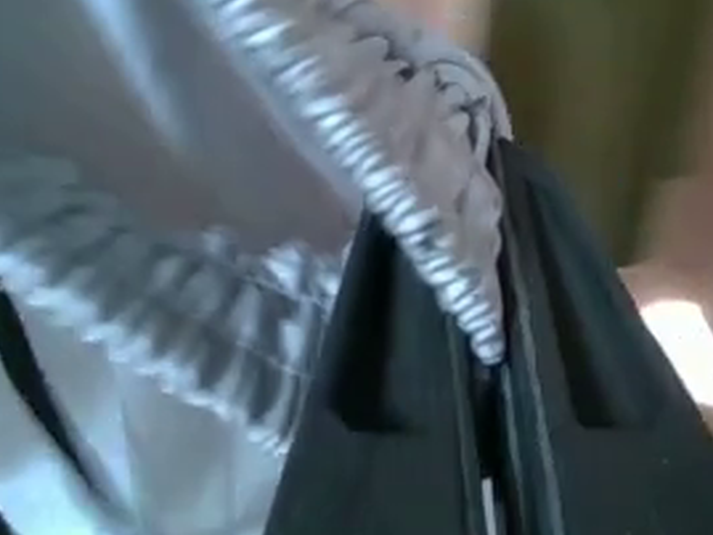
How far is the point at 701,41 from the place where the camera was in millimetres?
764

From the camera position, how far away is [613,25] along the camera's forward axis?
77.8 cm

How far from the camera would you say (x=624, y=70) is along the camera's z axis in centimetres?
81.5

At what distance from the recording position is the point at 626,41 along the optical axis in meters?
0.789
